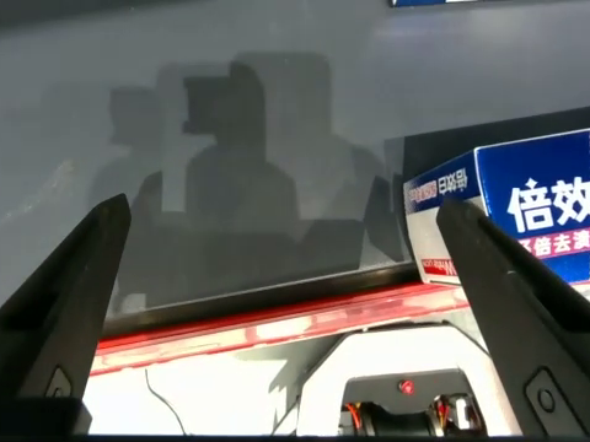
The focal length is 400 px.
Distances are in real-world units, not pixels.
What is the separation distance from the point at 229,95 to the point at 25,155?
0.095 m

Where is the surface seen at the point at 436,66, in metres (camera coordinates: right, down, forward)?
(0.064, -0.070, 0.189)

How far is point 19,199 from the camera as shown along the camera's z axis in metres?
0.165

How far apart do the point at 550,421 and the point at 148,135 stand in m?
0.167

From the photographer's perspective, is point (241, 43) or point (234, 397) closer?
point (241, 43)

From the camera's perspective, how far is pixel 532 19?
7.54 inches

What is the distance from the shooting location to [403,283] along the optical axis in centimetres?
18.1

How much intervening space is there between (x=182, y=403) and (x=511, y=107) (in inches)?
40.14

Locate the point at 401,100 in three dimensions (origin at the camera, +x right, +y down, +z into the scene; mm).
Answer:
(48, -55, 186)

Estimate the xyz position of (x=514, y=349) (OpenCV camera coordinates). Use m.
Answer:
(0.049, 0.029, 0.093)

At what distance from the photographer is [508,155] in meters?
0.127

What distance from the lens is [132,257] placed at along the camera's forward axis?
0.549 ft

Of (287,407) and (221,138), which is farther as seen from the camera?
(287,407)

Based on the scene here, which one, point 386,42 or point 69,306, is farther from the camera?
point 386,42

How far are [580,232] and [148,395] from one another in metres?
1.051

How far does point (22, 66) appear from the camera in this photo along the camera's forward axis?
173 millimetres

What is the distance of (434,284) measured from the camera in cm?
17.8

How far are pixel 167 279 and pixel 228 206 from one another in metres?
0.041

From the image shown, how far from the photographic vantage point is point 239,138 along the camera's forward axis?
7.02 inches

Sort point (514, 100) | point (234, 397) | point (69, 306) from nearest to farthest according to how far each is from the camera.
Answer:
point (69, 306) → point (514, 100) → point (234, 397)

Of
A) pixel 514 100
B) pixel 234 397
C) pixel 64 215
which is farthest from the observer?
pixel 234 397

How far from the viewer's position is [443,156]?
184mm

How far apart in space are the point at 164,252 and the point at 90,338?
0.244ft
